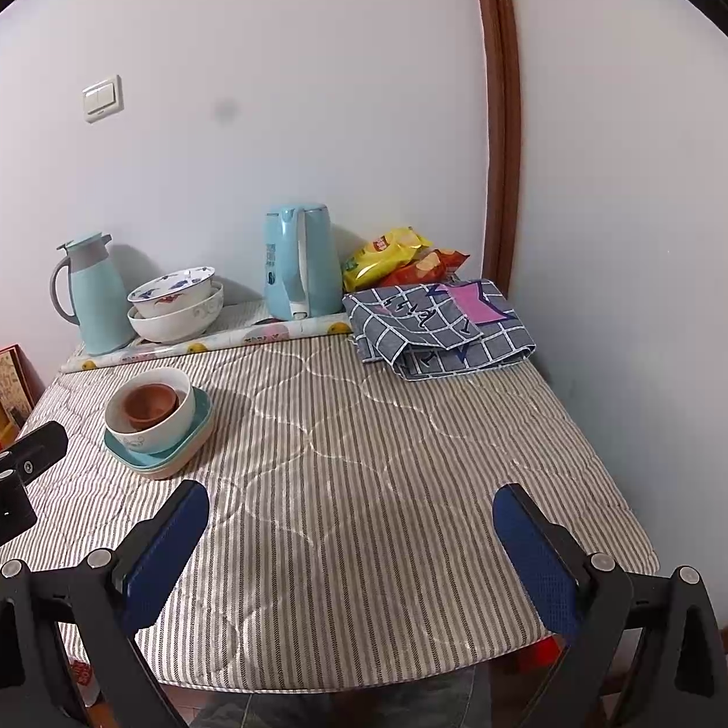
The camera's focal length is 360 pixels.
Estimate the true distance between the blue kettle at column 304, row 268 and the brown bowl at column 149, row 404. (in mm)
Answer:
Approximately 322 millimetres.
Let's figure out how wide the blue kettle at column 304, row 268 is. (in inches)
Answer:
Looks like 5.0 inches.
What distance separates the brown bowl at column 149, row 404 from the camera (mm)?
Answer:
Looks like 396 millimetres.
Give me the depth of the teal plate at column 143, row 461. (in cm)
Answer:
Around 35.4 centimetres.
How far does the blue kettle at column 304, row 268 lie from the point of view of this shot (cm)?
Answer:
The blue kettle at column 304, row 268 sits about 56.0 centimetres away.
